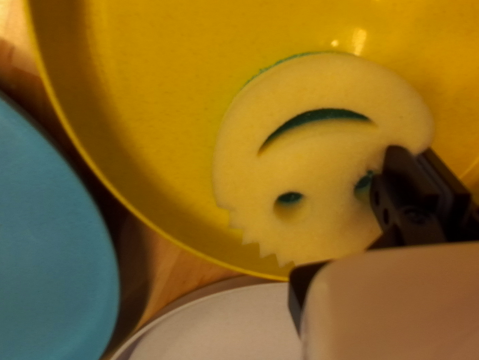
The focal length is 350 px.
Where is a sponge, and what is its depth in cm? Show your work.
Location: (317, 115)
Edge pixels: (259, 248), (366, 60)
Apparent span = √((366 - 259)² + (248 - 60)²) = 216 px
Actual span ≈ 9.5 cm
Depth = focal length · actual span / apparent span = 350 · 9.5 / 216 = 15.4 cm
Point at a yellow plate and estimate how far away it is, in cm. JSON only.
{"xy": [149, 61], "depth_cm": 16.3}
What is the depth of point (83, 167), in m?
0.184
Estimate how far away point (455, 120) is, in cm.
18.9
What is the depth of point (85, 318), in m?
0.218
